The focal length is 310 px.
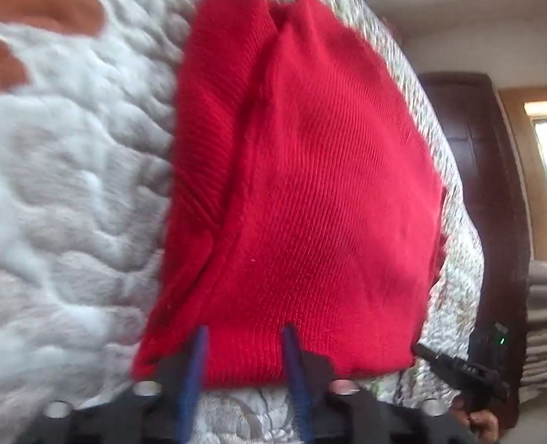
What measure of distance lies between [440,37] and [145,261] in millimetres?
2394

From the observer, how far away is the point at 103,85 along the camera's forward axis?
0.277 ft

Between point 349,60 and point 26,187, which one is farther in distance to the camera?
point 349,60

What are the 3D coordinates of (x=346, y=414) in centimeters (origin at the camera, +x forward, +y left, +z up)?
(6.1, -1.9, -4.5)

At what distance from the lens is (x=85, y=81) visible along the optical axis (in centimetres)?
7.8

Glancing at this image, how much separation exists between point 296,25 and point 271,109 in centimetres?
8.3

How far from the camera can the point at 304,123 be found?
15.5cm

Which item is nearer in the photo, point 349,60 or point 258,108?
point 258,108

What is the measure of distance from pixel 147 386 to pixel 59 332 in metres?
0.032

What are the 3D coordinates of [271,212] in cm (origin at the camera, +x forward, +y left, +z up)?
(13.2, 0.1, 0.4)

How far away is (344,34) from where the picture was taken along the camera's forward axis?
0.211 metres

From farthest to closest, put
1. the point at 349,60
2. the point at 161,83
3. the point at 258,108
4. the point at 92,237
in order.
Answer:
the point at 349,60
the point at 258,108
the point at 161,83
the point at 92,237

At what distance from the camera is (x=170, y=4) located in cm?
10.8

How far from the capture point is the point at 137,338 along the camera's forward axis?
0.093 meters

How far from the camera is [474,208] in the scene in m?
1.215

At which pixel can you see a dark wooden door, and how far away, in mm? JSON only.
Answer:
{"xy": [476, 162], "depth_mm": 1273}

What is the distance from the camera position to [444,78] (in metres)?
1.465

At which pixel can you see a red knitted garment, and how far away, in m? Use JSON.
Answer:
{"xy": [312, 192], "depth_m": 0.151}

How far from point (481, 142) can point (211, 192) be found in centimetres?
167.6
